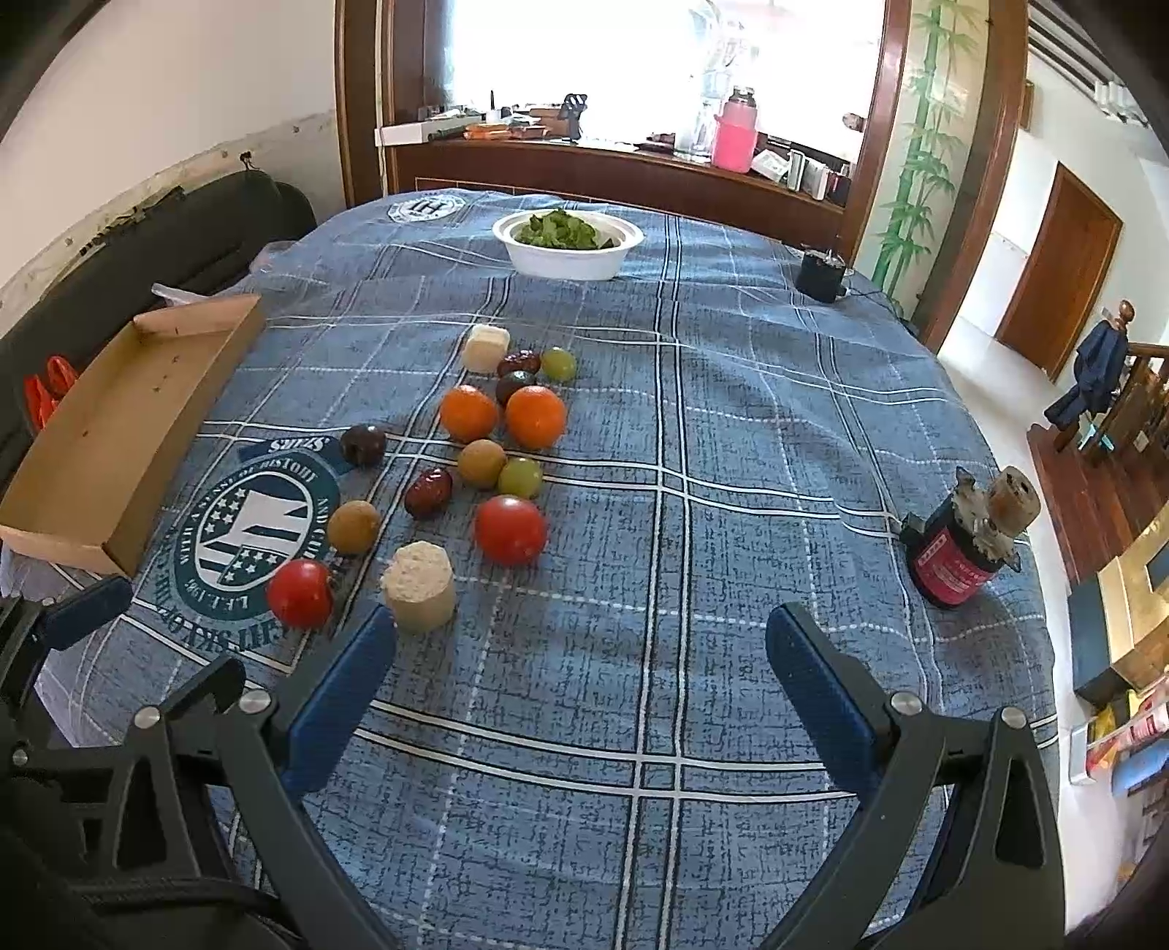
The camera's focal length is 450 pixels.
**Question:** From this vantage point, how far off is the brown round fruit located at 432,489?
**Answer:** 217 millimeters.

**Question:** I'm curious how wide the large red tomato located at 509,525 is.
**Answer:** Roughly 33 millimeters.

**Question:** Give the depth of the large red tomato located at 509,525 relative to the camera.
**Answer:** Roughly 196 millimeters.

**Question:** What distance is there between the blue cloth located at 590,763 and the large red tomato located at 509,525?
**Answer:** About 106 millimeters, straight-line.

